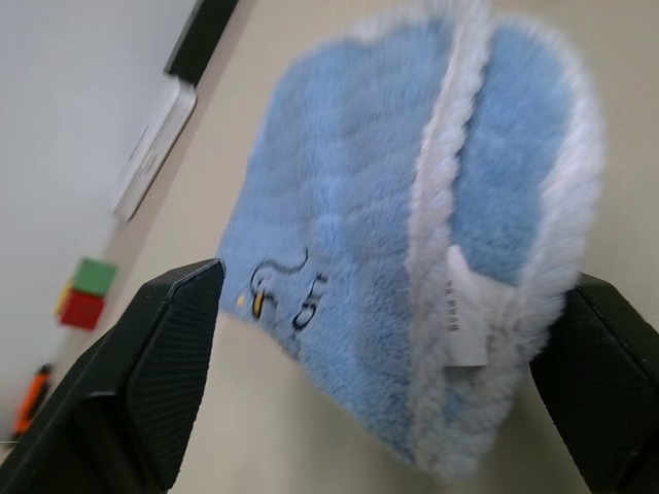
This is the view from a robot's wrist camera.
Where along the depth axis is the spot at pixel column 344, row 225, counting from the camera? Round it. 11 centimeters
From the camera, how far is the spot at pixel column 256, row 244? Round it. 16 centimeters
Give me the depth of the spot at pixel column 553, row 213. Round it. 7 centimeters
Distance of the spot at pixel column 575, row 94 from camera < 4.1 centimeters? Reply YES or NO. NO
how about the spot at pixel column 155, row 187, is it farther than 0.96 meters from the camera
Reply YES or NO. NO
